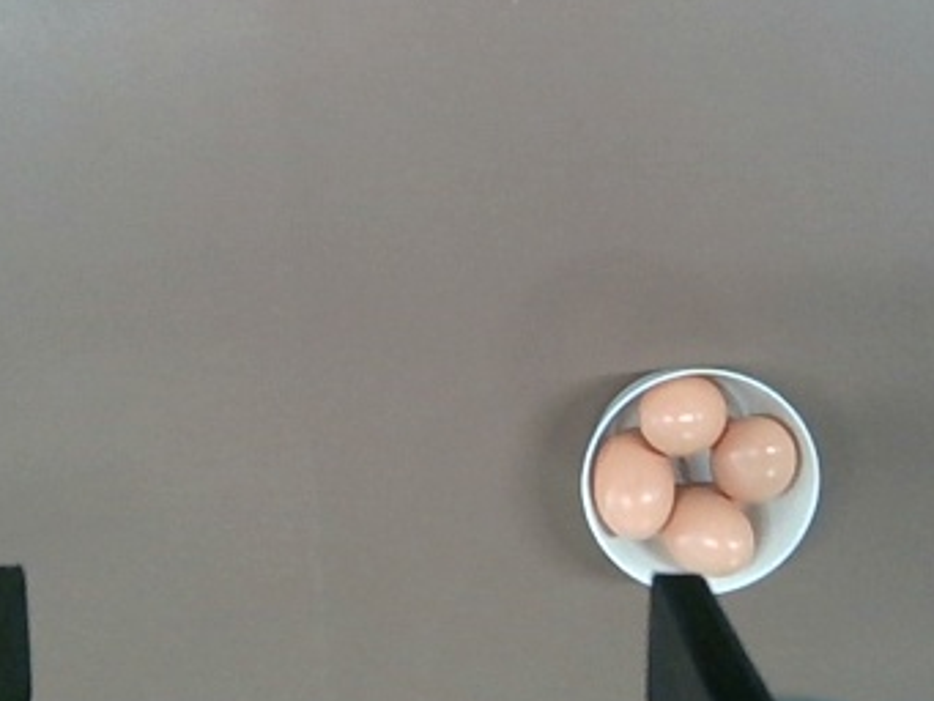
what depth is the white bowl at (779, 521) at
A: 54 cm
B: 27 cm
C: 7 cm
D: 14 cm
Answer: A
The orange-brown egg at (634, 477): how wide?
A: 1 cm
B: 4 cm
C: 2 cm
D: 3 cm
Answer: B
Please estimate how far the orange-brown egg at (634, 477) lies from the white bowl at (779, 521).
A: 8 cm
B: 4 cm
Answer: A
